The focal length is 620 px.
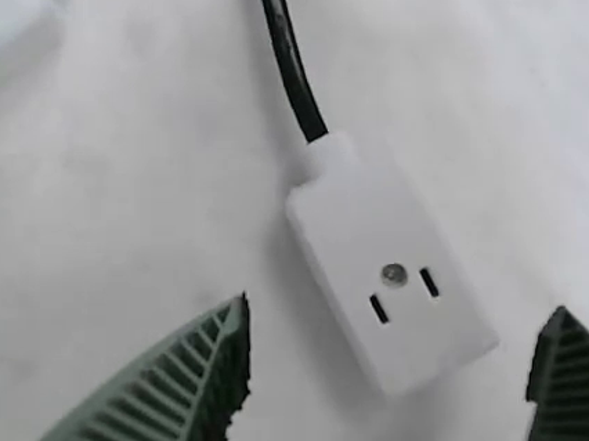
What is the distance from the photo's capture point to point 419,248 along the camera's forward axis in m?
0.14

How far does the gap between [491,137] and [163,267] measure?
0.09 m

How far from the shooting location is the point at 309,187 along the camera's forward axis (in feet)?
0.44

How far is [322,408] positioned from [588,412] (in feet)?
0.25

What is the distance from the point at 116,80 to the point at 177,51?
0.02 meters

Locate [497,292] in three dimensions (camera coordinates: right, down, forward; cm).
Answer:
(5.0, 1.8, 15.7)

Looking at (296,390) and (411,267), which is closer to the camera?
(411,267)

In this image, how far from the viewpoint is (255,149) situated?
0.493ft

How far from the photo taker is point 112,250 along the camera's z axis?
0.498 ft

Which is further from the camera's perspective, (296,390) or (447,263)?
(296,390)

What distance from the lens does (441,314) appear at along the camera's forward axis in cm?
13.7

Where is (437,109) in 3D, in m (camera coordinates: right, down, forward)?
(0.035, -0.027, 0.150)

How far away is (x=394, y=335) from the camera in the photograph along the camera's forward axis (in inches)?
5.39

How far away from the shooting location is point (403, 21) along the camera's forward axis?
0.15 m

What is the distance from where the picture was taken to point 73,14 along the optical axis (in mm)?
144
